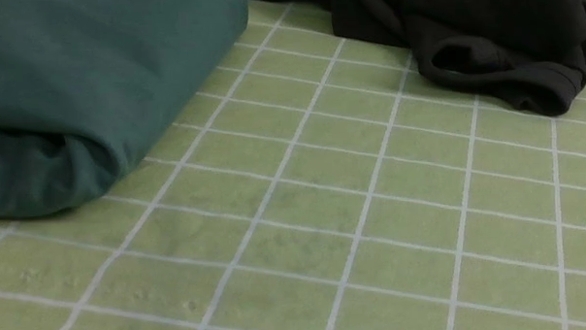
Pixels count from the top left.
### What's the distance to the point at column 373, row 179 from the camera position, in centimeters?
The point at column 373, row 179 sits 45.9 cm from the camera.

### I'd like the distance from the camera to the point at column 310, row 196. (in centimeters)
The point at column 310, row 196 is at a depth of 44.1 cm.

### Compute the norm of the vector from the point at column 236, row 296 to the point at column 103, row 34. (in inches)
The distance separating the point at column 236, row 296 and the point at column 103, row 34 is roughly 6.8 in.

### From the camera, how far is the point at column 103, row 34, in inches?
The point at column 103, row 34 is at a depth of 18.6 in.

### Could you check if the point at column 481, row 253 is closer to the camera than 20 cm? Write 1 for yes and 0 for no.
0

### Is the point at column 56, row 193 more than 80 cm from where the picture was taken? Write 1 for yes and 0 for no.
0

